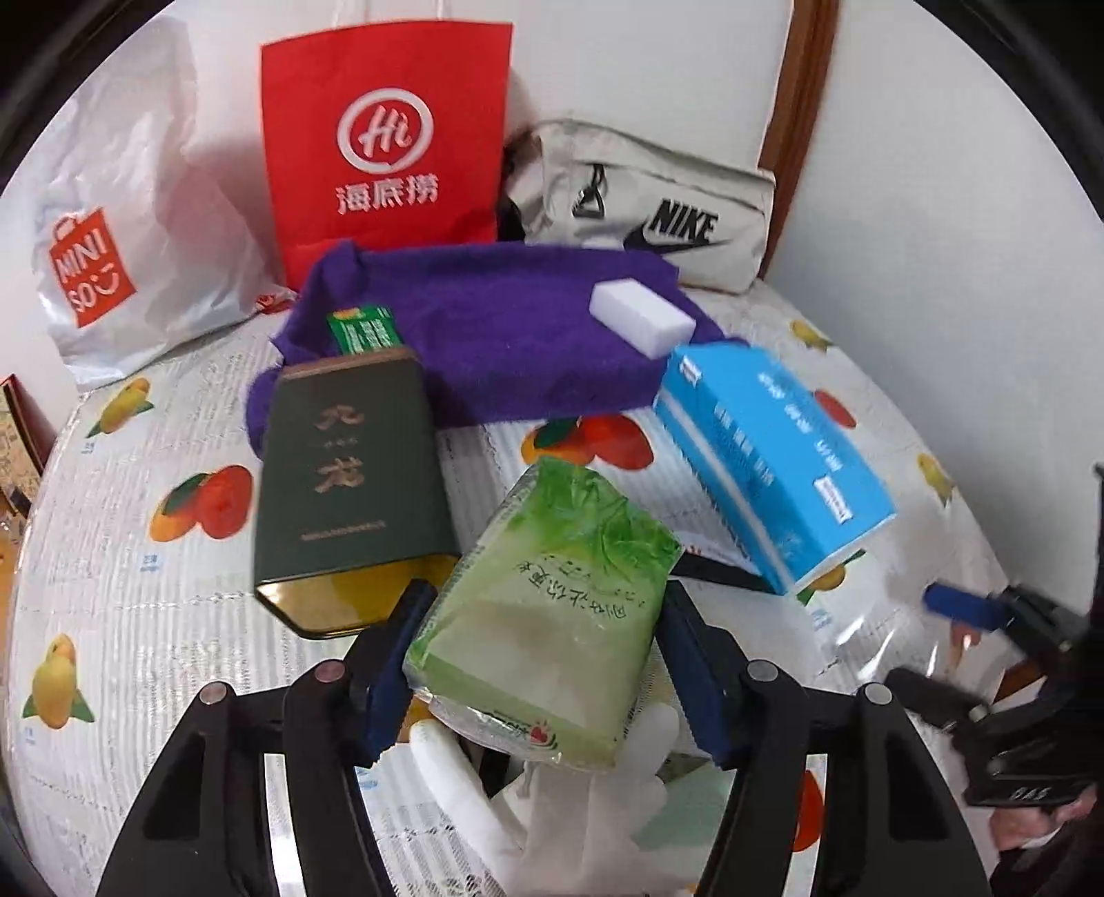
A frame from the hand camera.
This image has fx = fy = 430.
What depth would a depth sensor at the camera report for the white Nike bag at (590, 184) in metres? About 0.357 m.
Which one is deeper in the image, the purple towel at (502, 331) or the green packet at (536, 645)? The purple towel.
